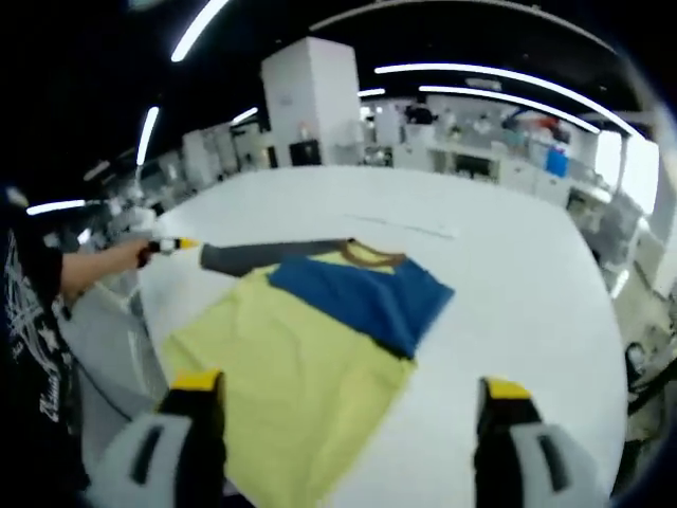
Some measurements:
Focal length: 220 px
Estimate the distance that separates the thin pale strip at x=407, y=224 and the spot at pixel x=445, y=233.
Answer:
9.8 cm.
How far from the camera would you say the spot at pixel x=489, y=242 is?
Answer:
43.3 cm.
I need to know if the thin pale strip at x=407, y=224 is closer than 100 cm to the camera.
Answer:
Yes.
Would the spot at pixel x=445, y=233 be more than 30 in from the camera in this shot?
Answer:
No.
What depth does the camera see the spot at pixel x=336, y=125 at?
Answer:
254.0 cm.
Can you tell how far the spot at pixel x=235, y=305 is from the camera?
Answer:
35.8 cm.
